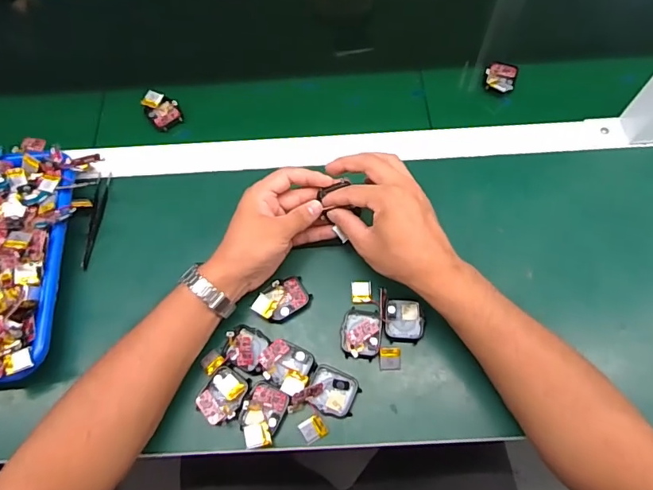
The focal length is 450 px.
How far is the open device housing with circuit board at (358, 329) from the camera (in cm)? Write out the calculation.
Endpoints: (353, 307), (354, 358)
Real size ≈ 4.9 cm
Size in pixels = sqrt((354 - 353)^2 + (358 - 307)^2) = 51 px
Distance = focal length * real size / size in pixels = 450 * 4.9 / 51 = 43.2 cm
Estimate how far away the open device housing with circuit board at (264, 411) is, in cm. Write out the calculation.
Endpoints: (276, 386), (247, 448)
Real size ≈ 6.2 cm
Size in pixels = sqrt((276 - 247)^2 + (448 - 386)^2) = 68 px
Distance = focal length * real size / size in pixels = 450 * 6.2 / 68 = 41.0 cm
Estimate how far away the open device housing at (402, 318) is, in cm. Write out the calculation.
Endpoints: (404, 299), (404, 341)
Real size ≈ 4.1 cm
Size in pixels = 341 - 299 = 42 px
Distance = focal length * real size / size in pixels = 450 * 4.1 / 42 = 43.9 cm
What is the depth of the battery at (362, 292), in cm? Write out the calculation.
Endpoints: (361, 281), (361, 303)
Real size ≈ 2.3 cm
Size in pixels = 303 - 281 = 22 px
Distance = focal length * real size / size in pixels = 450 * 2.3 / 22 = 47.0 cm
